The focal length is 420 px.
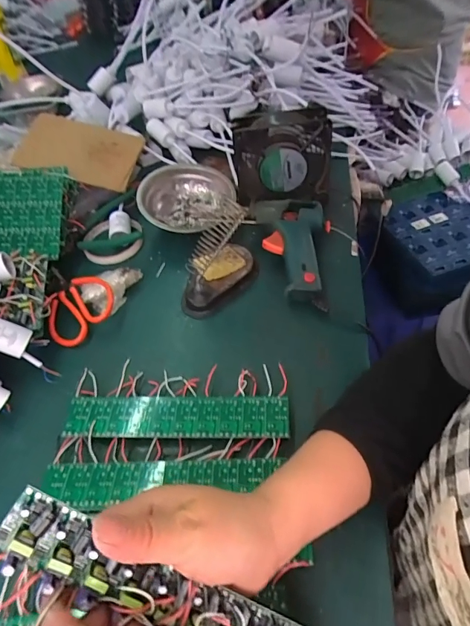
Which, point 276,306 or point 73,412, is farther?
point 276,306

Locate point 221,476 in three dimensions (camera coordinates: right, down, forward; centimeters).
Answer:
(-1.1, 13.2, 33.9)

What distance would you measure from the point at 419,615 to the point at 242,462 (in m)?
0.153

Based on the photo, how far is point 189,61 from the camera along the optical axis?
0.728 m

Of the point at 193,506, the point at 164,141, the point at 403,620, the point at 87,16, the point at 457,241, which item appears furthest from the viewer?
the point at 87,16

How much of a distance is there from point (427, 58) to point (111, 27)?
90.8 cm

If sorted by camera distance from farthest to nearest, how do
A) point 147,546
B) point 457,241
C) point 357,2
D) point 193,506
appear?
point 357,2
point 457,241
point 193,506
point 147,546

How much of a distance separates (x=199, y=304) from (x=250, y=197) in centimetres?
19.4

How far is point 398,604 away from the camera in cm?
30.2

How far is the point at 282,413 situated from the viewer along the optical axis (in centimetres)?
37.2

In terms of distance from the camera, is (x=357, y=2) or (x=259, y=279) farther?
(x=357, y=2)

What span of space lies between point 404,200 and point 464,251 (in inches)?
7.98

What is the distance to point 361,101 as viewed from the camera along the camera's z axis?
0.774m

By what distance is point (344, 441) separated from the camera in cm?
29.8

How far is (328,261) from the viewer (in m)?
0.501

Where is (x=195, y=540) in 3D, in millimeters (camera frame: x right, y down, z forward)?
(-20, 119, 219)

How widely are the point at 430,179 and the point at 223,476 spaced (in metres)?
0.798

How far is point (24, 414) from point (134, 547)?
254mm

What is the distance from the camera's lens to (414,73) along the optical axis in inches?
43.52

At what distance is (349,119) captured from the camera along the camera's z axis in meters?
0.730

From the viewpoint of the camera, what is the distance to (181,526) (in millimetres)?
220

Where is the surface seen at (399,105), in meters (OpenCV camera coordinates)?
(0.463, -0.585, 1.177)

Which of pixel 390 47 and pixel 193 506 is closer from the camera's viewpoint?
pixel 193 506
